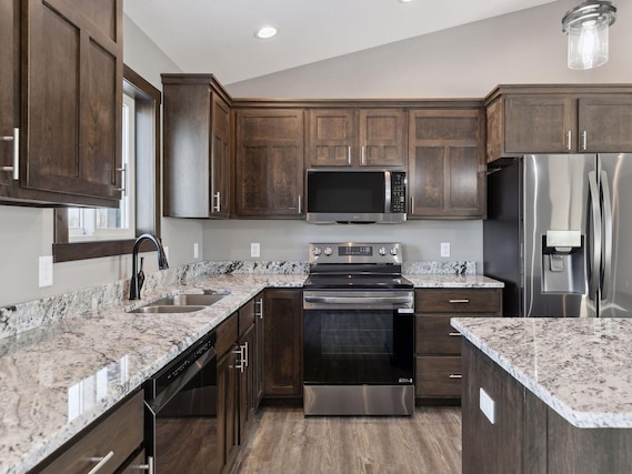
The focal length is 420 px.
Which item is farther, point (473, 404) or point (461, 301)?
point (461, 301)

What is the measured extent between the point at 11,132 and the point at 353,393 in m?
2.49

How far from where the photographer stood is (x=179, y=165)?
9.36ft

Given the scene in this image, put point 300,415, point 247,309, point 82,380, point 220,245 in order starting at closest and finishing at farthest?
point 82,380, point 247,309, point 300,415, point 220,245

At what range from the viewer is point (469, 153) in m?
3.26

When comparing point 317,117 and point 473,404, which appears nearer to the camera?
point 473,404

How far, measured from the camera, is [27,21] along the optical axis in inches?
44.2

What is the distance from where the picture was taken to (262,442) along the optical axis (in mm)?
2598

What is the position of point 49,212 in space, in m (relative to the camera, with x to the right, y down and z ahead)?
(-1.08, -0.10, 1.75)

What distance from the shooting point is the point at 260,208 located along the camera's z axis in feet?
11.0

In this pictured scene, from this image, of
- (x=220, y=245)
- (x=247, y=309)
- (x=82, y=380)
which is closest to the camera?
(x=82, y=380)

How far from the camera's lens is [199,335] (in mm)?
1532

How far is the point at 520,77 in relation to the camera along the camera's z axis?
355cm

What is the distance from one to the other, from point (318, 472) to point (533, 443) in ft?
5.01

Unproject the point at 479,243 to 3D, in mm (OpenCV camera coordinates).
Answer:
(1390, 57, 3562)

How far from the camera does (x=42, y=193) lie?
121 cm

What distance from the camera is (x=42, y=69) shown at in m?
1.18

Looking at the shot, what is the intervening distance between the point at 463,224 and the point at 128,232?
2.58 metres

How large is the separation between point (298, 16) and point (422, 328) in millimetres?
2273

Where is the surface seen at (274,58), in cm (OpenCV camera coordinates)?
(-32, -141, 334)

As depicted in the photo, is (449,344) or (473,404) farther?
(449,344)

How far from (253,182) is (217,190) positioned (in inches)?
16.9

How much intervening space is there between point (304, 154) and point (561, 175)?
1.81 meters
